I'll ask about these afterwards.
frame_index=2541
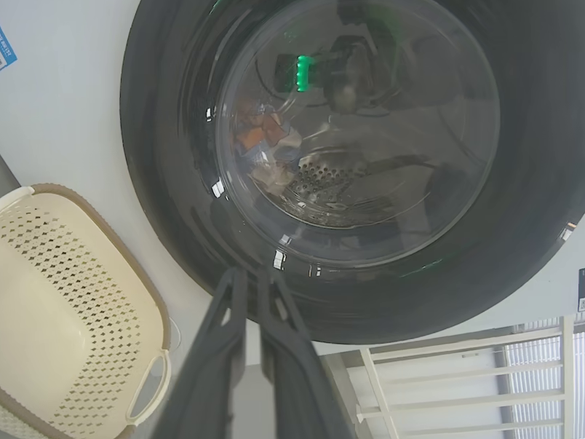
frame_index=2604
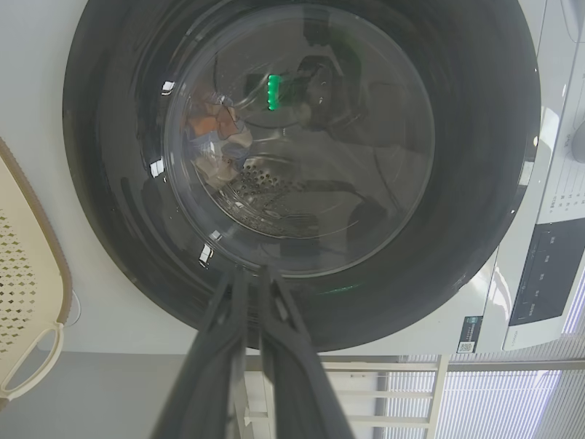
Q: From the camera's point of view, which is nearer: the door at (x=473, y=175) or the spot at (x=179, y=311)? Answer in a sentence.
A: That's the door at (x=473, y=175).
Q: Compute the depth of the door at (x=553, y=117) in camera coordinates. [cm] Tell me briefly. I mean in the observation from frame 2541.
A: About 33.8 centimeters from the camera.
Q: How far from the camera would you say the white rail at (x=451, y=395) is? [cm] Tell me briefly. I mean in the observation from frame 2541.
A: Around 159.2 centimeters.
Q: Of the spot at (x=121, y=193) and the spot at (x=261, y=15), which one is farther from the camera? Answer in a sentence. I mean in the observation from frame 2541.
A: I'd go with the spot at (x=121, y=193).
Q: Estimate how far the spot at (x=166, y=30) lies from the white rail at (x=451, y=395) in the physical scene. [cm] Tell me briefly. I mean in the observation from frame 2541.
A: Straight line: 178.8 centimeters.
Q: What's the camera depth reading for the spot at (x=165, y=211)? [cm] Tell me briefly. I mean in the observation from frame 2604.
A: About 41.2 centimeters.
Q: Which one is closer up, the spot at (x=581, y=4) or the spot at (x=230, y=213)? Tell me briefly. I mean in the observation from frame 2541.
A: The spot at (x=581, y=4).
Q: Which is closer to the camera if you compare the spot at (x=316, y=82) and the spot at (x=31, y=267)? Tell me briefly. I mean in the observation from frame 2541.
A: Looks like the spot at (x=316, y=82).
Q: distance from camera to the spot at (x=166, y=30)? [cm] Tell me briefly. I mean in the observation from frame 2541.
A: Roughly 34.3 centimeters from the viewpoint.
